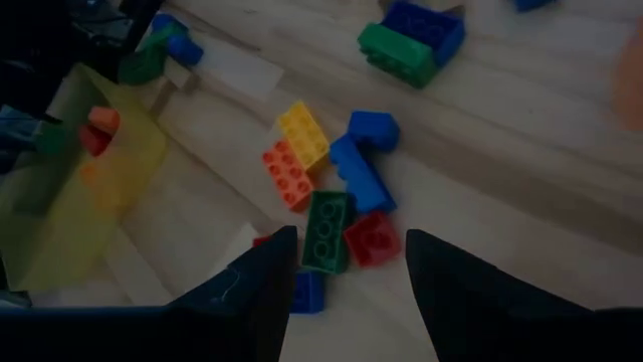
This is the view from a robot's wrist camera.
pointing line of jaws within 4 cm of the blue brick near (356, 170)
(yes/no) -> yes
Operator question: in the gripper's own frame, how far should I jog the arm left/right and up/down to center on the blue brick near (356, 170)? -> 1.3 cm to the right, 2.3 cm down
